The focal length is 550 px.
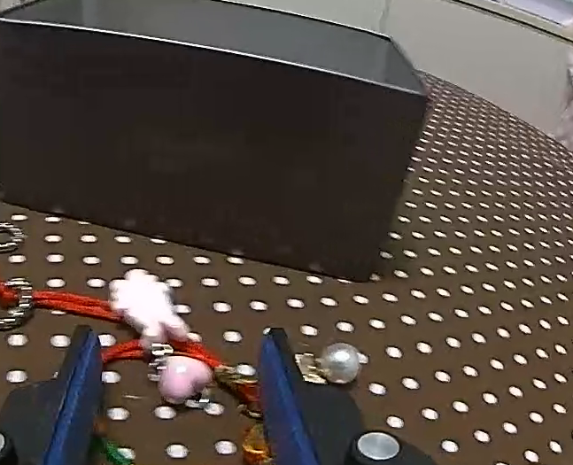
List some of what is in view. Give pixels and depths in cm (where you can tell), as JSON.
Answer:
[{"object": "dark rectangular box", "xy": [204, 125], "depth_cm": 15.9}, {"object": "red corded charm bracelet", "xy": [168, 329]}]

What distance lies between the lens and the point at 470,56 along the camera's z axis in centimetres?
96.4

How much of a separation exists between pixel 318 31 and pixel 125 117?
0.106 meters

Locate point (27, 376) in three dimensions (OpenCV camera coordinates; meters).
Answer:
(-0.062, 0.036, 0.120)

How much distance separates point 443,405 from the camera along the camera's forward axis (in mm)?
148

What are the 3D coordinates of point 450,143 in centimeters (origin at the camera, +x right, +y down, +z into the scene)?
(10.4, -5.4, 33.2)

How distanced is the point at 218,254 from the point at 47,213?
0.062 meters

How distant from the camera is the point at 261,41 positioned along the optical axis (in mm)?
229

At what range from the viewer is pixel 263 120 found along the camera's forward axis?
0.158 metres

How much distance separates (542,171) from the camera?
330mm

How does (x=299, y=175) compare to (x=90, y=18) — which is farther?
(x=90, y=18)

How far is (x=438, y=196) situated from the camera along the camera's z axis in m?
0.261

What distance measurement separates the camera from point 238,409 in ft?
0.430

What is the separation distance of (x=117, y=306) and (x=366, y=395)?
0.072 metres

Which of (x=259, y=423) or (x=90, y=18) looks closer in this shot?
(x=259, y=423)

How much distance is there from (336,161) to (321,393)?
0.279 ft

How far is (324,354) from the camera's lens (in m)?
0.144

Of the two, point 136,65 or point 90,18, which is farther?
point 90,18
